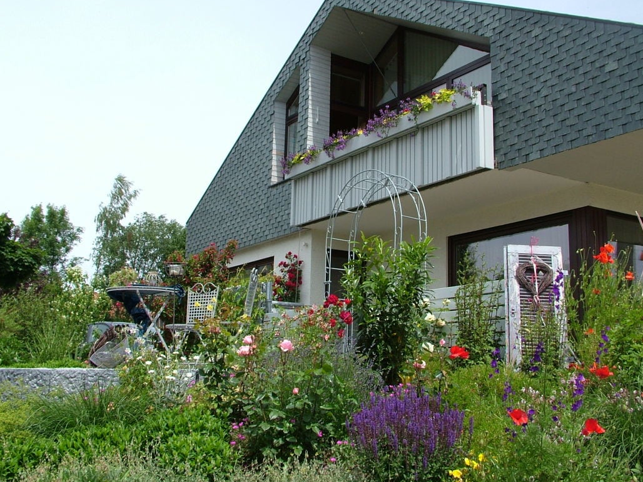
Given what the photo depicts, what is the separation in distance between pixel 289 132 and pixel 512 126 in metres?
5.93

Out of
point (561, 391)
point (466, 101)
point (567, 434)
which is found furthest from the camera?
point (466, 101)

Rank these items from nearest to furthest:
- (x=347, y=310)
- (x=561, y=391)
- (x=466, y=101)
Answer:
(x=561, y=391), (x=347, y=310), (x=466, y=101)

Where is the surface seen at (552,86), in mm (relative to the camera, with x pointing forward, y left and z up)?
(6982, -2624, 1755)

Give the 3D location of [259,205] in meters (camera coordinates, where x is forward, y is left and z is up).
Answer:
(12.62, 1.24, 0.71)

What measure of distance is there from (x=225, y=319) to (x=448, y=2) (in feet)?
18.6

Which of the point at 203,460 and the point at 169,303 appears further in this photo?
the point at 169,303

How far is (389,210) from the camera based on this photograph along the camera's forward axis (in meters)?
9.64

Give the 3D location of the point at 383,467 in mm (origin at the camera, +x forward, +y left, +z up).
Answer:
(3415, -339, -1234)

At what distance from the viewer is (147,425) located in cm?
419

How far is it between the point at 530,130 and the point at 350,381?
163 inches

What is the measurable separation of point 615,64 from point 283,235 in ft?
22.6

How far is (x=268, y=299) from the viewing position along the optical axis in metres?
9.17

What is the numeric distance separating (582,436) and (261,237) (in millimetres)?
9543

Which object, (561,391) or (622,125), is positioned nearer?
(561,391)

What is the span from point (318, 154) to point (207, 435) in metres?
6.88

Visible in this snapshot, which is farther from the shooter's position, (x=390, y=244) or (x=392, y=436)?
(x=390, y=244)

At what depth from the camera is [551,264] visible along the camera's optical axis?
679 centimetres

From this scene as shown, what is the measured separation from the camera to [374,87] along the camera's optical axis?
1181 cm

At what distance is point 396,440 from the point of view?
3386 millimetres

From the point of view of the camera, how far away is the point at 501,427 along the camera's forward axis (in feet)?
12.1

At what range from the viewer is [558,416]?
3452mm

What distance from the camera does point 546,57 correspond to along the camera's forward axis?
23.2ft
